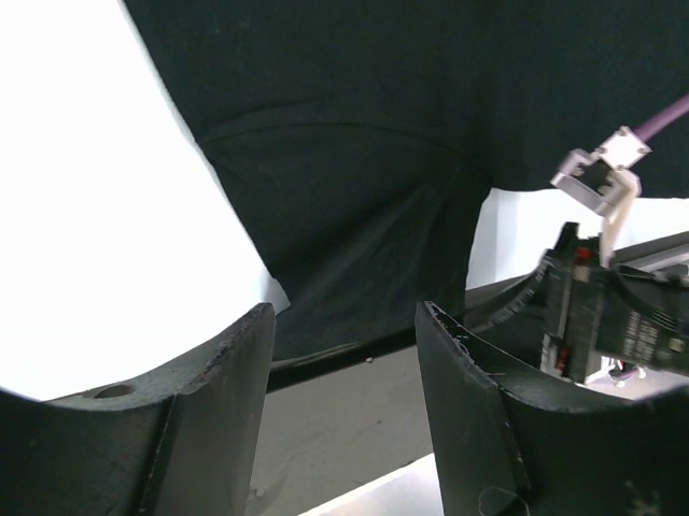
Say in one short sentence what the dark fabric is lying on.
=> The dark fabric is lying on a white surface.
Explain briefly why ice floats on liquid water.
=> Ice floats because it is less dense than liquid water.
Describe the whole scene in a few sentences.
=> A black cloth with a few soft folds is spread over a bright white surface, and part of it reaches the surface's edge. Two dark gripper fingers come in from the bottom of the view, and a black mechanical device with a pale bracket and a purple rod is on the right. A grey floor shows below the edge.
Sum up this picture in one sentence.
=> A robot's dark gripper fingers reach toward a black cloth spread over a white surface, with another piece of robotic hardware at the right.
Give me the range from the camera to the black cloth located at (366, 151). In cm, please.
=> 28.7 cm
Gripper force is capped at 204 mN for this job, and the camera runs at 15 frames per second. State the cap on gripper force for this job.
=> 204 mN
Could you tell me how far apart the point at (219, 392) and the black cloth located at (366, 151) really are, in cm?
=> 22.8 cm
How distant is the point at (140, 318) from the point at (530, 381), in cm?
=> 23.5 cm
